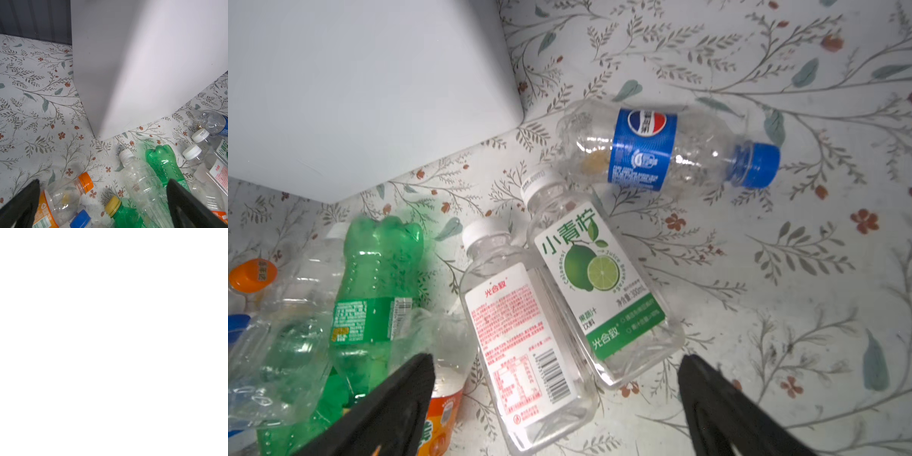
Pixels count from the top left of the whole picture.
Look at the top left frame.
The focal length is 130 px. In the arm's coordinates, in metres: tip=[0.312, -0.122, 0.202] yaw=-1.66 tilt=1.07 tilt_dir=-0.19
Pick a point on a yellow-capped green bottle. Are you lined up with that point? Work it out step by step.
Yellow-capped green bottle: at (125, 215)
Going straight down, the gripper lands at: (84, 200)
Offset right in the image ≈ 0.073 m
Offset up in the image ≈ -0.024 m
Image right, in the arm's axes = (cos(yaw), sin(yaw)) = (cos(-1.66), sin(-1.66)) = (-0.089, -0.996)
Image up, in the arm's axes = (-sin(yaw), cos(yaw)) = (0.996, -0.089)
Move = offset right × image right + offset up × image up = 0.073 × (-0.089, -0.996) + (-0.024) × (0.996, -0.089) = (-0.030, -0.071) m
New position = tip + move = (0.312, -0.122) + (-0.030, -0.071) = (0.282, -0.193) m
Length of the move = √((-0.030)² + (-0.071)²) = 0.077 m
Lined up (within 0.02 m)? 0.077 ≥ 0.02, so no
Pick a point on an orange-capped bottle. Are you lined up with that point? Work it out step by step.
Orange-capped bottle: at (62, 195)
Going straight down, the gripper lands at: (84, 200)
Offset right in the image ≈ -0.037 m
Offset up in the image ≈ 0.004 m
Image right, in the arm's axes = (cos(yaw), sin(yaw)) = (cos(-1.66), sin(-1.66)) = (-0.089, -0.996)
Image up, in the arm's axes = (-sin(yaw), cos(yaw)) = (0.996, -0.089)
Move = offset right × image right + offset up × image up = -0.037 × (-0.089, -0.996) + 0.004 × (0.996, -0.089) = (0.007, 0.036) m
New position = tip + move = (0.312, -0.122) + (0.007, 0.036) = (0.319, -0.086) m
Length of the move = √(0.007² + 0.036²) = 0.037 m
Lined up (within 0.02 m)? 0.037 ≥ 0.02, so no
